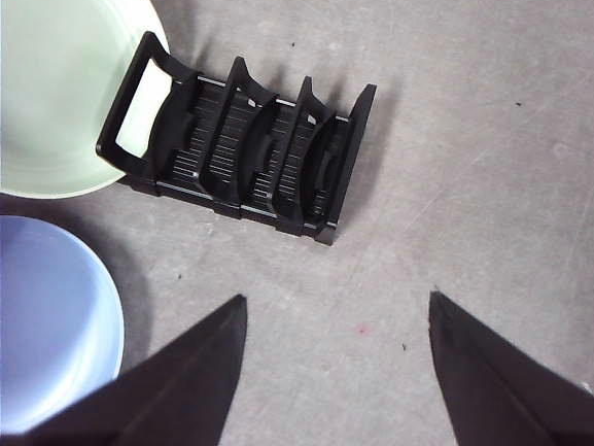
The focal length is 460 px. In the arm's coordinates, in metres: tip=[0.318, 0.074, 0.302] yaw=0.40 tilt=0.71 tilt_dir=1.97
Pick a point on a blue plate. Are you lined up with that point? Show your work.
Blue plate: at (60, 316)
Going straight down, the gripper lands at: (334, 343)
Gap right in the picture ≈ -0.216 m
Gap up in the picture ≈ 0.019 m
Picture right, in the arm's axes = (cos(yaw), sin(yaw)) = (cos(0.40), sin(0.40)) = (0.921, 0.389)
Picture up, in the arm's axes = (-sin(yaw), cos(yaw)) = (-0.389, 0.921)
Move = gap right * picture right + gap up * picture up = -0.216 * (0.921, 0.389) + 0.019 * (-0.389, 0.921) = (-0.206, -0.067) m
Goal = tip + move = (0.318, 0.074) + (-0.206, -0.067) = (0.112, 0.007) m
Distance to move = sqrt((-0.206)^2 + (-0.067)^2) = 0.217 m
Lined up (within 0.02 m)? 0.217 >= 0.02, so no
